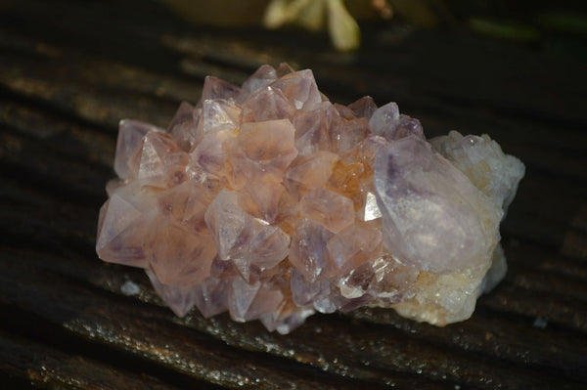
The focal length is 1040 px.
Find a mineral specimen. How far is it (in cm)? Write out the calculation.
Location: (307, 205)
Endpoints: (108, 191), (498, 220)
Size in pixels = sqrt((498 - 108)^2 + (220 - 191)^2) = 391 px
Real size: about 7.8 cm
Distance from the camera = focal length * real size / size in pixels = 1040 * 7.8 / 391 = 20.7 cm
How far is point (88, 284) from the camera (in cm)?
23.1
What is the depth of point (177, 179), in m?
0.213
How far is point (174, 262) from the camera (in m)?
0.212
